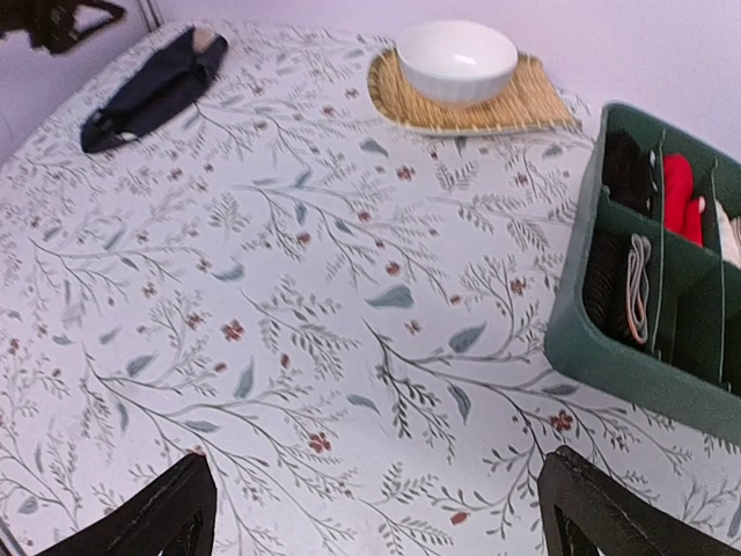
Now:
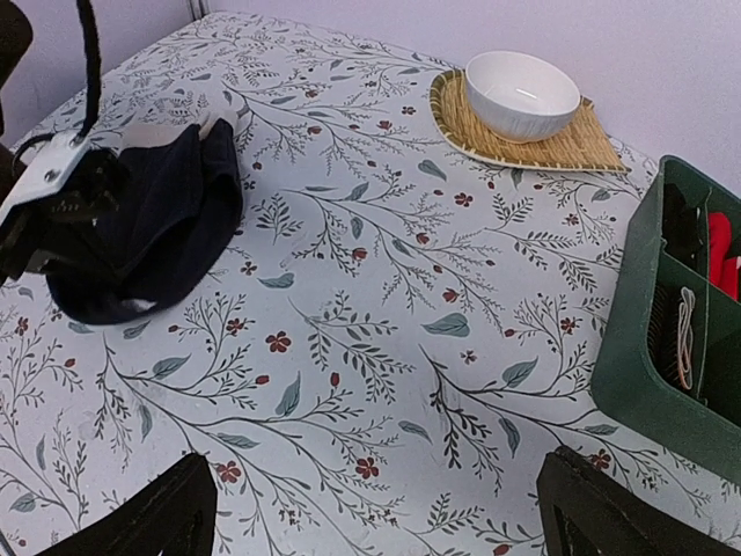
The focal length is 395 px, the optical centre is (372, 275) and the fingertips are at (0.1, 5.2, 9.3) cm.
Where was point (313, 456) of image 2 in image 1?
[269, 434]
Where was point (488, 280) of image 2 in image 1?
[431, 250]
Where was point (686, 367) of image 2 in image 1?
[639, 319]
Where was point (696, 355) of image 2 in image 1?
[652, 304]
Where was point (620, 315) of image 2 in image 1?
[567, 271]
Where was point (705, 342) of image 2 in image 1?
[661, 291]
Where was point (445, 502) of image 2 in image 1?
[397, 471]
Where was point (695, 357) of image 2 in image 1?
[651, 307]
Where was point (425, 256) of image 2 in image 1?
[367, 233]
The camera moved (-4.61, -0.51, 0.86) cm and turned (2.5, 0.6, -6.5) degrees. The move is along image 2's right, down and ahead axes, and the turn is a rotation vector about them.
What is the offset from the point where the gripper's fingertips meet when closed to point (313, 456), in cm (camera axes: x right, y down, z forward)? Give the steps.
In image 1: (269, 434)
Lens distortion: too large to triangulate
Depth by eye: about 22.7 cm
Right of the camera: about -3.7 cm
Down from the camera: about 11.3 cm
Offset = (right, down, depth) - fingertips = (-3.7, 11.3, 22.7) - (0.1, 5.2, 9.3) = (-3.8, 6.1, 13.4) cm
Between the fingers? no
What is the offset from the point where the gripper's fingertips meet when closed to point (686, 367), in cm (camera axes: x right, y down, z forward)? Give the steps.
In image 1: (639, 319)
Lens distortion: too large to triangulate
Depth by eye: about 19.8 cm
Right of the camera: about 20.7 cm
Down from the camera: about 6.1 cm
Offset = (right, down, depth) - fingertips = (20.7, 6.1, 19.8) - (0.1, 5.2, 9.3) = (20.6, 0.9, 10.5) cm
Between the fingers? no
